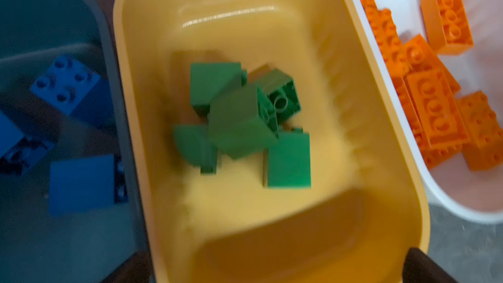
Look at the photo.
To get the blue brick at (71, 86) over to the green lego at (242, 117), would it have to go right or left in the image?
right

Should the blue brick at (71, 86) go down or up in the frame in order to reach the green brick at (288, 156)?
down

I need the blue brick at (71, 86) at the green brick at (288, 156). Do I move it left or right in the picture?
right

